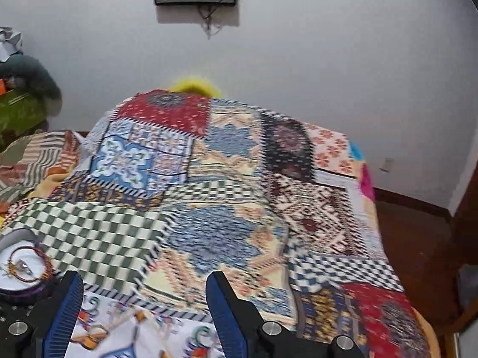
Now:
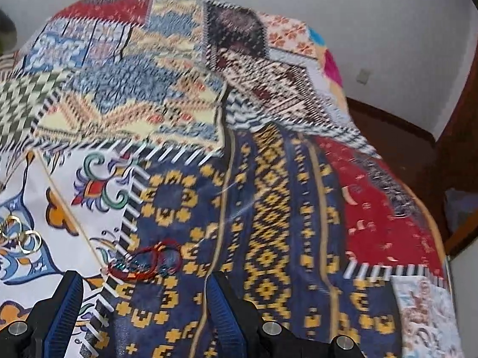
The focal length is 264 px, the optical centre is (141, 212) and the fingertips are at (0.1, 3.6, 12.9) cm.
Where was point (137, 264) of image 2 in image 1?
out of view
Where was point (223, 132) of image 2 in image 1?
[294, 302]
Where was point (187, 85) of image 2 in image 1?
[260, 238]
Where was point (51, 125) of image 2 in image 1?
[156, 286]
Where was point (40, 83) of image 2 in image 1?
[134, 226]
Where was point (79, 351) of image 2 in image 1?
out of view
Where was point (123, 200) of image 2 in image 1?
out of view
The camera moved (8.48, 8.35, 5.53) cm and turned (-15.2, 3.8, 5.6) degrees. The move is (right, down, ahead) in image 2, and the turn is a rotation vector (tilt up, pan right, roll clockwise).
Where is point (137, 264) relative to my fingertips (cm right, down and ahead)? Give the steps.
Match in image 1: out of view, so can't triangulate
Estimated depth ≈ 17.2 cm
Right of the camera = (x − centre x) × depth / focal length = (137 − 141) × 17.2 / 264 = -0.3 cm
Down from the camera = (y − centre y) × depth / focal length = (264 − 212) × 17.2 / 264 = 3.4 cm
From the fingertips = (right, down, depth) − fingertips = (-0.3, 3.4, 17.2) − (0.1, 3.6, 12.9) = (-0.4, -0.2, 4.3) cm
Between the fingers? no
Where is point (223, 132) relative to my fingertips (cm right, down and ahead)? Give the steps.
Match in image 1: (294, 302)
Lens distortion: too large to triangulate
Estimated depth ≈ 20.7 cm
Right of the camera ≈ 7.0 cm
Down from the camera ≈ -6.7 cm
From the fingertips = (right, down, depth) − fingertips = (7.0, -6.7, 20.7) − (0.1, 3.6, 12.9) = (6.9, -10.3, 7.8) cm
Between the fingers? no
